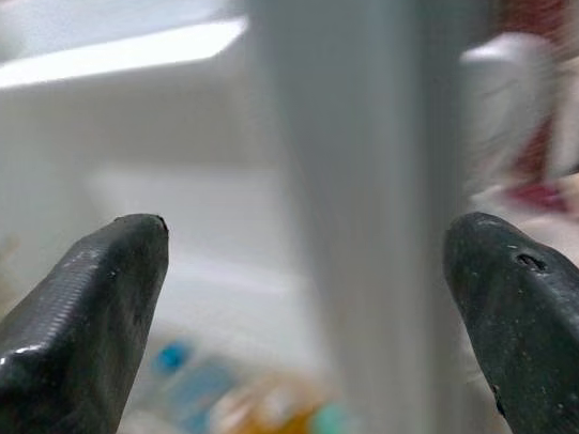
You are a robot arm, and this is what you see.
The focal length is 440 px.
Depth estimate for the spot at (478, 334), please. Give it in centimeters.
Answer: Roughly 9 centimeters from the viewpoint.
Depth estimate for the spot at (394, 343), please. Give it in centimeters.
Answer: Roughly 29 centimeters from the viewpoint.
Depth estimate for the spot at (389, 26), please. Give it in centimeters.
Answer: Roughly 18 centimeters from the viewpoint.
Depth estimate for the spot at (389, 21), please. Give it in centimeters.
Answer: Roughly 18 centimeters from the viewpoint.
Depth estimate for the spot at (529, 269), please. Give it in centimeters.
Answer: Roughly 7 centimeters from the viewpoint.
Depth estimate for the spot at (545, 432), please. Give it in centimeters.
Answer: Roughly 7 centimeters from the viewpoint.
